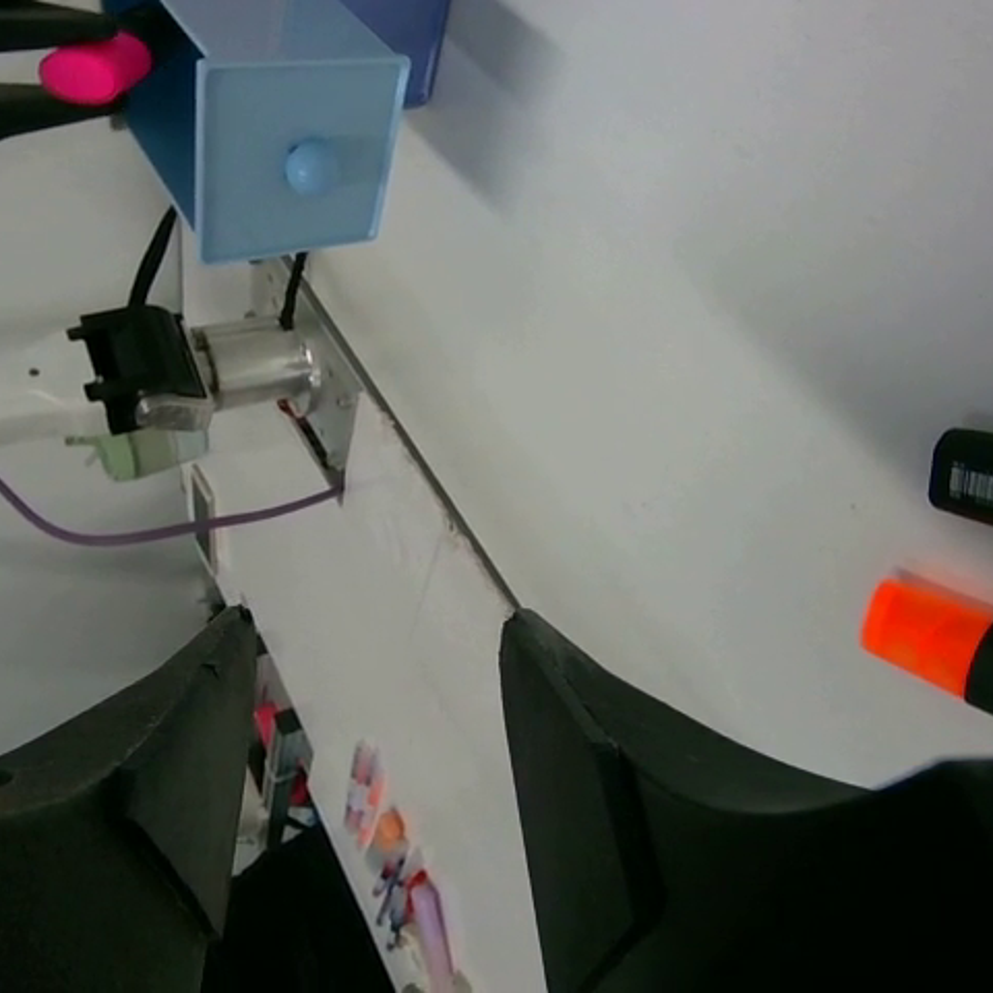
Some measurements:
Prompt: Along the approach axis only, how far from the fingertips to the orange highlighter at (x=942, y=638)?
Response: 0.040 m

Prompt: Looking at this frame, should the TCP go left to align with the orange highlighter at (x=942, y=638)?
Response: no

